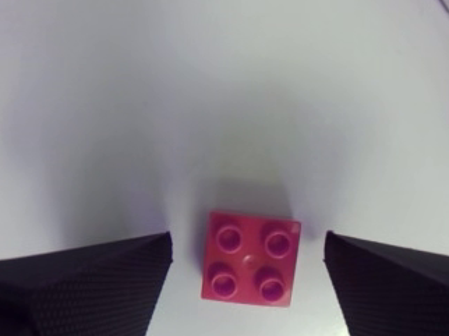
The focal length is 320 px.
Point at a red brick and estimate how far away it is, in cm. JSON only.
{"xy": [253, 258], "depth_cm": 10.4}
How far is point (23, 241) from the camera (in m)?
0.118
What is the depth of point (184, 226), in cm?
12.3
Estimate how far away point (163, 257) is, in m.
0.104
